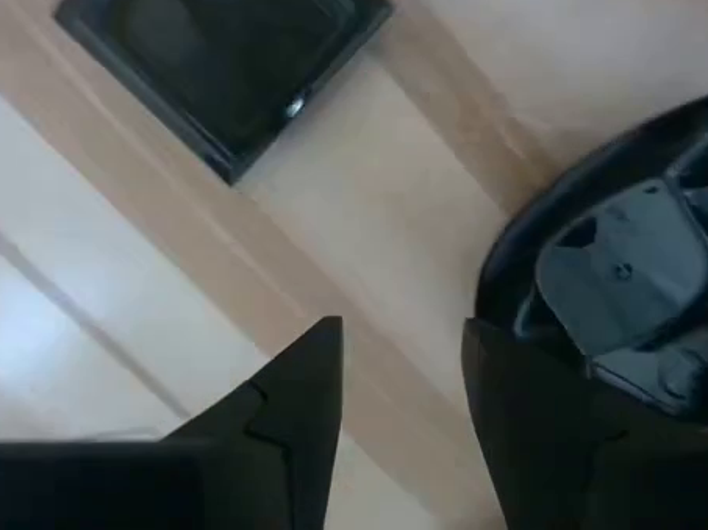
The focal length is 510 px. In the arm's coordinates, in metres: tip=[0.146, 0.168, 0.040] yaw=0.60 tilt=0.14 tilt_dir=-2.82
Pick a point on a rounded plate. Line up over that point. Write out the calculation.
Rounded plate: pixel (668, 282)
Where the gripper would land: (413, 259)
Error right in the image ≈ 0.063 m
Error up in the image ≈ 0.005 m, ignoring height (the point only appears below the landing spot because of the viewpoint)
Image right, in the arm's axes = (cos(yaw), sin(yaw)) = (cos(0.60), sin(0.60)) = (0.825, 0.565)
Image up, in the arm's axes = (-sin(yaw), cos(yaw)) = (-0.565, 0.825)
Move = error right × image right + error up × image up = 0.063 × (0.825, 0.565) + 0.005 × (-0.565, 0.825) = (0.049, 0.040) m
New position = tip + move = (0.146, 0.168) + (0.049, 0.040) = (0.195, 0.208) m
Length of the move = √(0.049² + 0.040²) = 0.063 m
Lined up already (within 0.02 m)? 0.063 ≥ 0.02, so no
